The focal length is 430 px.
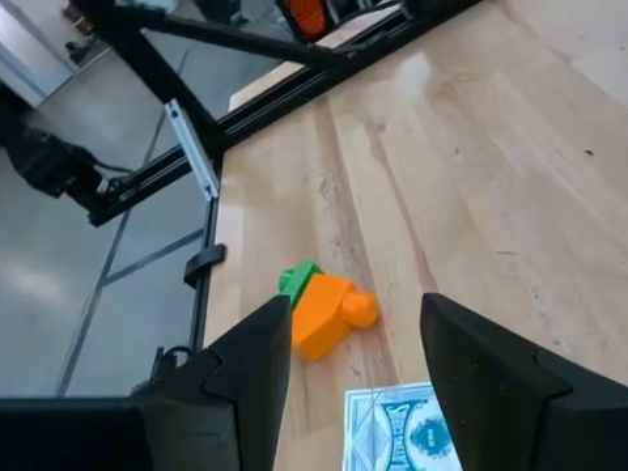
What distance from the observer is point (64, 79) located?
5272 mm

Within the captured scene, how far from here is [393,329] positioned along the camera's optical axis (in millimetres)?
318

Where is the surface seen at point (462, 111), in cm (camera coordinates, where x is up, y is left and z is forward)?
(12.6, -15.1, 42.9)

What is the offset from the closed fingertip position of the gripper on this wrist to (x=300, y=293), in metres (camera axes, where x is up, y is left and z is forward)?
(-0.029, 0.022, 0.238)

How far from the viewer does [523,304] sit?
0.912ft

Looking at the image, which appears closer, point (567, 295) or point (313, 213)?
point (567, 295)

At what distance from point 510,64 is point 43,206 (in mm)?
4302

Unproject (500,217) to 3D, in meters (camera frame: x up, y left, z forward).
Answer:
(0.014, -0.146, 0.329)

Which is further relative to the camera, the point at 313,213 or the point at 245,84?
the point at 245,84

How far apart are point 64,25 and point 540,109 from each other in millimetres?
6258

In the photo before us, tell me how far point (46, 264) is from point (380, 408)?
338.3 centimetres

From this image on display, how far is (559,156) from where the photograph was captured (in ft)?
1.102

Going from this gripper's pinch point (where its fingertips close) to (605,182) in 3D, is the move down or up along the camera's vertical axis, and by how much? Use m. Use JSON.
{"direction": "up", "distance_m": 0.057}

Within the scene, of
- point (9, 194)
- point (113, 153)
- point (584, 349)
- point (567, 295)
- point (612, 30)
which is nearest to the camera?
point (584, 349)

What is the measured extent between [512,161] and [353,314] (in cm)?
18.9

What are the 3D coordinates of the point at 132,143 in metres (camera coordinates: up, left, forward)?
(0.741, 1.456, 3.375)

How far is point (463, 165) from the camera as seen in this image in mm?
383

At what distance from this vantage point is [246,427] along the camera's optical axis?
63 mm

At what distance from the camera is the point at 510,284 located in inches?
11.48

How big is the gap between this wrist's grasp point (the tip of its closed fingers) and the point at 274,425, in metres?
0.037

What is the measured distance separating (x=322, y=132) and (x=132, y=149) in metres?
3.142

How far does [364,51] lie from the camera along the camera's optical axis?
579mm

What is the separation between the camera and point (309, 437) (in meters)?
0.298

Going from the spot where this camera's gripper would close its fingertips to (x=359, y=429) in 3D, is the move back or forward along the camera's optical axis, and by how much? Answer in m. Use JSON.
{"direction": "forward", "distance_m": 0.155}

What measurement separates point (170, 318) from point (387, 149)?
5.404ft

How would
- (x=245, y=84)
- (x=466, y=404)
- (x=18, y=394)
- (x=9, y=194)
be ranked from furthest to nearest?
(x=9, y=194), (x=245, y=84), (x=18, y=394), (x=466, y=404)

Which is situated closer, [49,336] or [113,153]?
[49,336]
